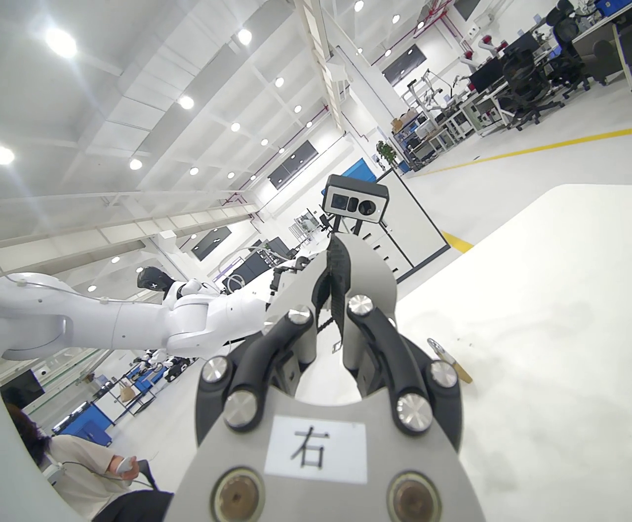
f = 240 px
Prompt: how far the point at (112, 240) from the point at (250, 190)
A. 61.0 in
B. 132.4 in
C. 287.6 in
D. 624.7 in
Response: B. 132.4 in

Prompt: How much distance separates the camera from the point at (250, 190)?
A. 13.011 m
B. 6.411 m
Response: B. 6.411 m

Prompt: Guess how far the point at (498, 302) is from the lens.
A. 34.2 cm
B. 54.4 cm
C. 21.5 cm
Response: A. 34.2 cm

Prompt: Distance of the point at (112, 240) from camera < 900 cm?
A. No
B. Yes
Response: B. Yes

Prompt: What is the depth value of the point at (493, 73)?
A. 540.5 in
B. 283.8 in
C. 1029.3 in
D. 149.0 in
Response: D. 149.0 in

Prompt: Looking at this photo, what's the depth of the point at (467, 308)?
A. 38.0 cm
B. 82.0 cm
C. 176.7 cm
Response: A. 38.0 cm

